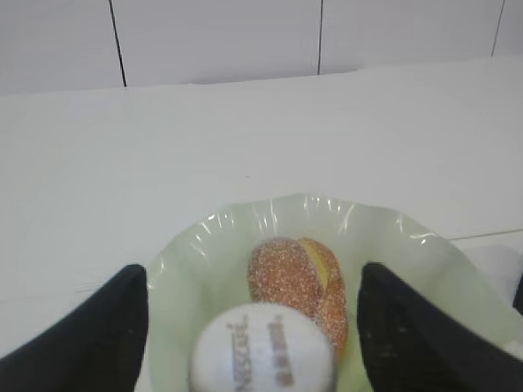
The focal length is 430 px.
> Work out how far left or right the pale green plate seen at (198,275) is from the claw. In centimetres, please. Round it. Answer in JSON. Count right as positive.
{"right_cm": -4}
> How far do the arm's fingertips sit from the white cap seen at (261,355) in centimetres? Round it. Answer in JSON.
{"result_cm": 3}
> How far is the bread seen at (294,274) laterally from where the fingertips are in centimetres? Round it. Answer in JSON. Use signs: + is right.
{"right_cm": 3}
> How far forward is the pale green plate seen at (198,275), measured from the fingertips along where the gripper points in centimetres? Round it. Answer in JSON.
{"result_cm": 17}
